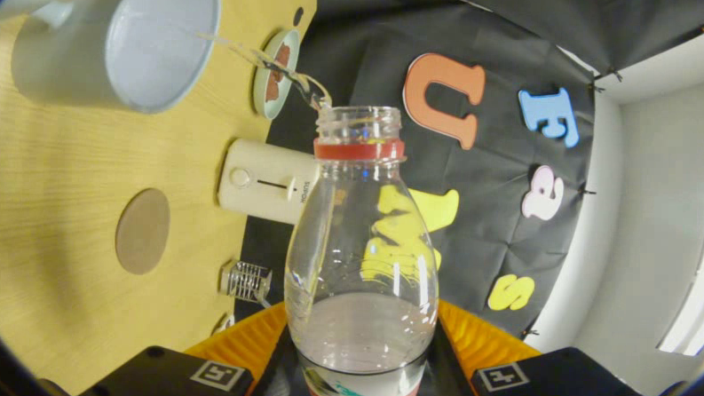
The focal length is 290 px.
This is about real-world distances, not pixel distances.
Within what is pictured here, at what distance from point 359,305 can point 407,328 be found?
0.069 feet

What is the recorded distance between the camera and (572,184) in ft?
3.629

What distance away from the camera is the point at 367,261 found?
91mm

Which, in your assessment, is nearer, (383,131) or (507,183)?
(383,131)

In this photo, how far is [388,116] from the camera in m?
0.090

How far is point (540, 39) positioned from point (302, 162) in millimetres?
1241

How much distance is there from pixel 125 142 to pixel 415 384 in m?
0.273

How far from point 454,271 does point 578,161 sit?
34.93 inches

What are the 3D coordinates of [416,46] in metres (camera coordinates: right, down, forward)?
(0.219, -0.595, 0.857)

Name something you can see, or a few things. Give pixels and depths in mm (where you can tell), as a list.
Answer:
- white mug (121, 37)
- clear plastic bottle (360, 273)
- white toaster-like appliance (263, 181): 449 mm
- wooden table (45, 193)
- thin clear stream (258, 58)
- round brown coaster (143, 231): 243 mm

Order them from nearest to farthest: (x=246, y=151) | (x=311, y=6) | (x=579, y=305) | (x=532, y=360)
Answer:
(x=532, y=360)
(x=246, y=151)
(x=311, y=6)
(x=579, y=305)

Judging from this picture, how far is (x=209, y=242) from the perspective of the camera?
476mm

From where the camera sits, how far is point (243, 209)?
0.465 metres

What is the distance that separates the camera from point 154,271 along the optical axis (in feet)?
0.896

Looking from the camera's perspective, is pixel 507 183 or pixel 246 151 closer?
pixel 246 151

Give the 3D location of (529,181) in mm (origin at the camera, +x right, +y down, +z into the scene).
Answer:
(730, -71, 1043)

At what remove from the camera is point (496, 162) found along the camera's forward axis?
0.990m

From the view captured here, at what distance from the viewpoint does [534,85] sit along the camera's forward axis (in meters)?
0.990
